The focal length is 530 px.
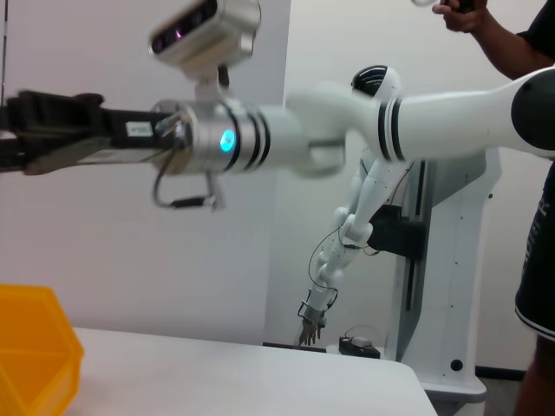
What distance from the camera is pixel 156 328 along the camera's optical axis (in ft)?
2.558

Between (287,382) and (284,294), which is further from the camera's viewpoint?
(284,294)

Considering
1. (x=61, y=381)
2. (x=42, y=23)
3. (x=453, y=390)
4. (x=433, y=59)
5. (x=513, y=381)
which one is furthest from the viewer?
(x=513, y=381)

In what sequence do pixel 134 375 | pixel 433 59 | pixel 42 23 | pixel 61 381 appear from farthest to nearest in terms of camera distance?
pixel 433 59
pixel 42 23
pixel 134 375
pixel 61 381

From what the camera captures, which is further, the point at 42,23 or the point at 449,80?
the point at 449,80

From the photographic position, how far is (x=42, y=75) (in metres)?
0.755

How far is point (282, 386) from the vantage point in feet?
1.974

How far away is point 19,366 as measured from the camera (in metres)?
0.478

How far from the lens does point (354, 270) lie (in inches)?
102.75

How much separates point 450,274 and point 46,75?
5.055 ft

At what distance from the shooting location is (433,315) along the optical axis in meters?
1.904

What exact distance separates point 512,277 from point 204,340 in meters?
2.290

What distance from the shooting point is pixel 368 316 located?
2.618 metres

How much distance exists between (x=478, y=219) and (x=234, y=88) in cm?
137.7

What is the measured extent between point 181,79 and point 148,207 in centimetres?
19.0

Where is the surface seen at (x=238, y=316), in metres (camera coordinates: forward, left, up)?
(0.779, 0.050, -0.157)

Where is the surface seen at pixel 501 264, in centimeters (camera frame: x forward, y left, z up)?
(265.1, -114.4, -27.1)

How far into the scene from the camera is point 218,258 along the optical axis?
2.535ft

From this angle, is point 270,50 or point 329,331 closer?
point 270,50

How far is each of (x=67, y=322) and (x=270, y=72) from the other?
445mm

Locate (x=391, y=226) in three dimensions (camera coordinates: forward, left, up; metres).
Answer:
(1.889, -0.428, -0.058)

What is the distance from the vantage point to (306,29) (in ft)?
7.972

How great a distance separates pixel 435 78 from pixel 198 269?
2.023 m
